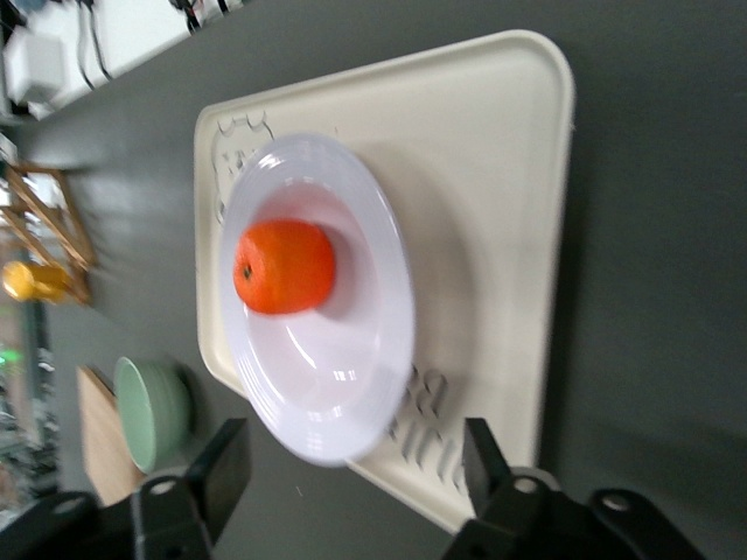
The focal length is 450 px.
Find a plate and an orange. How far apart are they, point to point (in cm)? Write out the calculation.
Plate: at (325, 370), depth ~ 34.8 cm
Orange: at (284, 265), depth ~ 28.6 cm
Offset across the image ~ 8.1 cm
Depth offset = 34.8 - 28.6 = 6.2 cm
Distance = sqrt(offset across the image**2 + depth offset**2) = sqrt(8.1**2 + 6.2**2) = 10.2 cm
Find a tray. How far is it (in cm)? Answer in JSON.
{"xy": [460, 127], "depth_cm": 24.4}
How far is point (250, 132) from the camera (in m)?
0.399
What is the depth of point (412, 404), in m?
0.287
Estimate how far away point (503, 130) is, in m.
0.226
